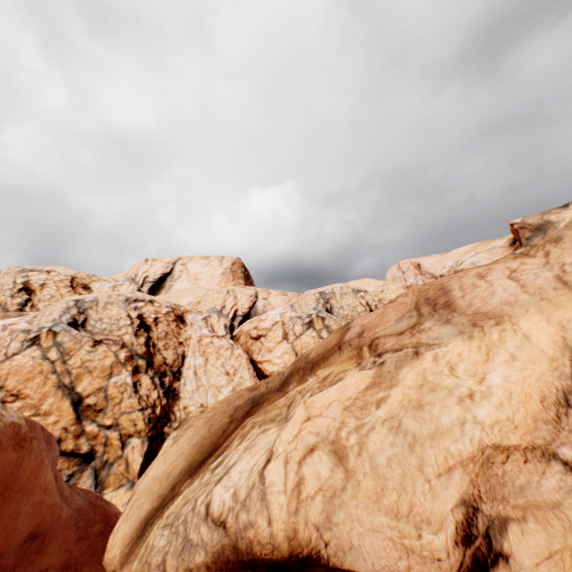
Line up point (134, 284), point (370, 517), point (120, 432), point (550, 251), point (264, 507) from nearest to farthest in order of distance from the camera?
point (370, 517) → point (264, 507) → point (550, 251) → point (120, 432) → point (134, 284)

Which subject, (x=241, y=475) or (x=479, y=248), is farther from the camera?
(x=479, y=248)

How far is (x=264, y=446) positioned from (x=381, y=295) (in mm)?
50601

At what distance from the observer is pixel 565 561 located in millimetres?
3424

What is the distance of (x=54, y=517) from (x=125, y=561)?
4101 millimetres

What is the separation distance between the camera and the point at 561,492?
11.7 feet

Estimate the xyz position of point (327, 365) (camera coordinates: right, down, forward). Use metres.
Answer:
(1.17, 2.26, 8.07)

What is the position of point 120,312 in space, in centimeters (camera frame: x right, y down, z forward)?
(-1644, 261, 2836)

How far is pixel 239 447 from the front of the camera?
21.9 feet

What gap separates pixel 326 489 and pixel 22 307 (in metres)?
76.0

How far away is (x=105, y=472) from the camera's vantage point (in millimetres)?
23281

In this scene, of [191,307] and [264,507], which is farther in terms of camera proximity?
[191,307]

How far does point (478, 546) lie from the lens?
11.5 ft

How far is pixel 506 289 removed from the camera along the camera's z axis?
6453mm

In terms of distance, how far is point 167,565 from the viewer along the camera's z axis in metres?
5.18

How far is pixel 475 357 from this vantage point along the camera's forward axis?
14.3ft

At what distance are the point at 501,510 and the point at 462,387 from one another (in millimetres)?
1540

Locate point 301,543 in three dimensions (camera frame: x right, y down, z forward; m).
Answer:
(0.19, 3.20, 3.55)

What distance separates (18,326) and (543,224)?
52071 mm

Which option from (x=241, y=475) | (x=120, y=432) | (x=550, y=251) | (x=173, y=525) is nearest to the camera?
(x=241, y=475)

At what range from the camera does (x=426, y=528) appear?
3365 millimetres

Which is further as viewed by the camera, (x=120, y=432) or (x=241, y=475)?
(x=120, y=432)

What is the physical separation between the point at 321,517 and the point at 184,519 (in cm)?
330
